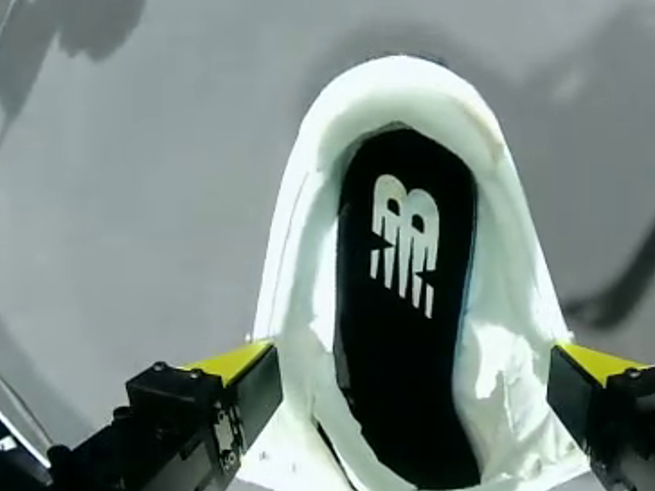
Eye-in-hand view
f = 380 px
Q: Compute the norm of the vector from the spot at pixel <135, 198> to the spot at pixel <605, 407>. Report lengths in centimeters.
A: The direct distance between the spot at pixel <135, 198> and the spot at pixel <605, 407> works out to 26.7cm.
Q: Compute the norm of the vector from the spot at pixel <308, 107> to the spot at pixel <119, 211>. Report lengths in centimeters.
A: The direct distance between the spot at pixel <308, 107> and the spot at pixel <119, 211> works out to 15.3cm.
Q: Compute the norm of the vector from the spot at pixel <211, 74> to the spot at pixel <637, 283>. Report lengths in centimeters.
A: The direct distance between the spot at pixel <211, 74> and the spot at pixel <637, 283> works out to 28.7cm.
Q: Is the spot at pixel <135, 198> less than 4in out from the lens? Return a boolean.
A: False
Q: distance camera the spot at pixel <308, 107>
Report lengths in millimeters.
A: The spot at pixel <308, 107> is at a depth of 201mm.
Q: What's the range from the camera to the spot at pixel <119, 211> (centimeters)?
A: The camera sees the spot at pixel <119, 211> at a depth of 24.2cm.
